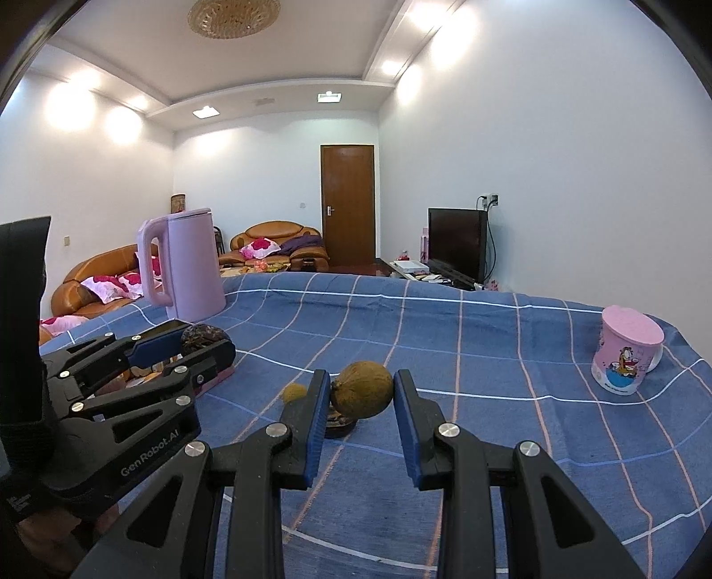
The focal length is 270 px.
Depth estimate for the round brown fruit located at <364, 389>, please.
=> About 11.2 centimetres.
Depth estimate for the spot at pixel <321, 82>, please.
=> About 269.3 centimetres.
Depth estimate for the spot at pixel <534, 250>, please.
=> About 118.6 centimetres.
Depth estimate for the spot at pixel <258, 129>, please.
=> About 357.4 centimetres.
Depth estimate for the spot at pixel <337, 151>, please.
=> About 394.9 centimetres.
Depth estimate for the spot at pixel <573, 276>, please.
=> About 93.5 centimetres.
